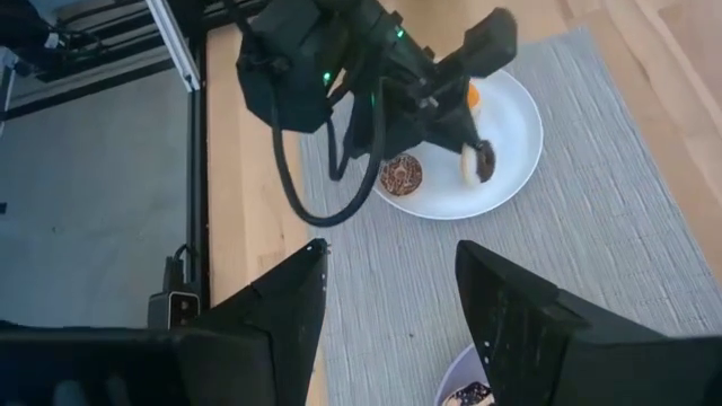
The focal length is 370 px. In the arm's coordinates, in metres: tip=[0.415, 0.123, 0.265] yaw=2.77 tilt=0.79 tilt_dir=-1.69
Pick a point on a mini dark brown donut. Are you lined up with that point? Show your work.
Mini dark brown donut: pixel (402, 174)
Where the gripper would land, going straight down: (440, 332)
Offset right in the image ≈ -0.027 m
Offset up in the image ≈ 0.159 m
Image right, in the arm's axes = (cos(yaw), sin(yaw)) = (cos(2.77), sin(2.77)) = (-0.932, 0.363)
Image up, in the arm's axes = (-sin(yaw), cos(yaw)) = (-0.363, -0.932)
Move = offset right · image right + offset up · image up = -0.027 · (-0.932, 0.363) + 0.159 · (-0.363, -0.932) = (-0.033, -0.158) m
Goal = tip + move = (0.415, 0.123) + (-0.033, -0.158) = (0.382, -0.035) m
Distance to move = √((-0.033)² + (-0.158)²) = 0.161 m
Lined up (within 0.02 m)? 0.161 ≥ 0.02, so no
